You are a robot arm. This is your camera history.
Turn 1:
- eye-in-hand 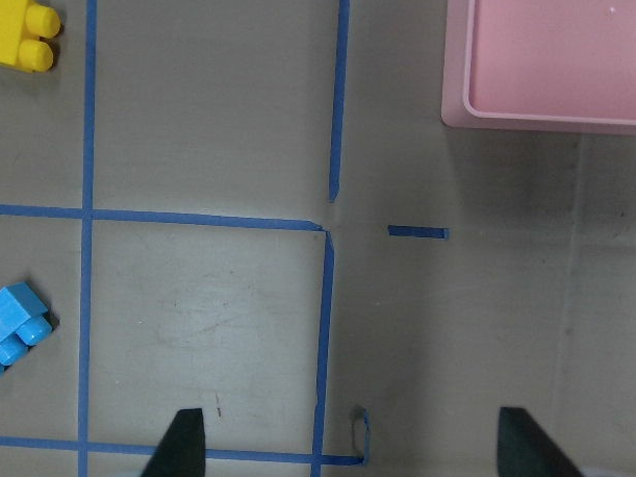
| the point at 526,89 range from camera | 46 cm. |
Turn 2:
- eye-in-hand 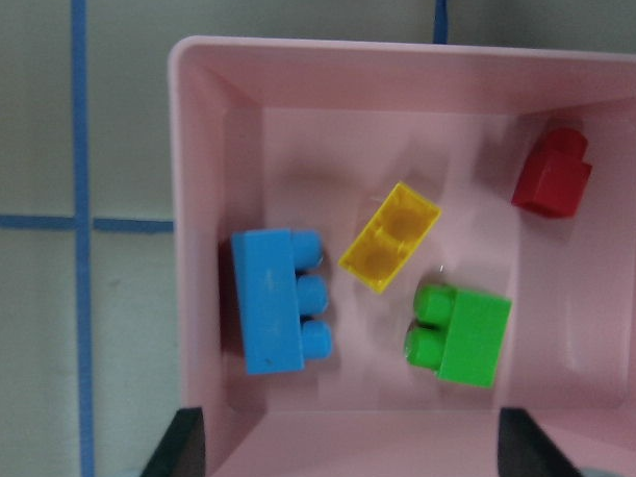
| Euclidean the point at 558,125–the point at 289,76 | 23 cm. |
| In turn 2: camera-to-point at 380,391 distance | 40 cm. |
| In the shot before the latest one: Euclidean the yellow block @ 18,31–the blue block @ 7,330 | 27 cm. |
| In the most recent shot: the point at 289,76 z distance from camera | 31 cm. |
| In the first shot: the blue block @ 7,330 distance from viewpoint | 45 cm. |
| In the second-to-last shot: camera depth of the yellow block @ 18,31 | 43 cm. |
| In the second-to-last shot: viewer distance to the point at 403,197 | 47 cm. |
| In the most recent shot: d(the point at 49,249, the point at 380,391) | 31 cm. |
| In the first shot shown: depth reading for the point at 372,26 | 46 cm. |
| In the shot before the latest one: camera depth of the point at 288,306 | 48 cm. |
